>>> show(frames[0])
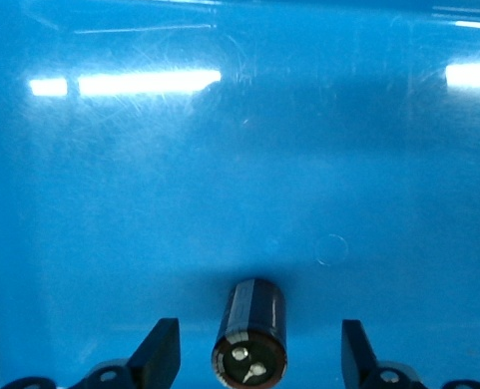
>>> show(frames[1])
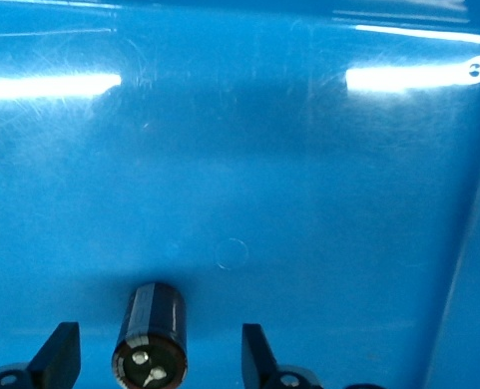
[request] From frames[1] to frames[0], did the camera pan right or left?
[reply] Left.
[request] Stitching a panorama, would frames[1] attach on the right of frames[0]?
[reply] Yes.
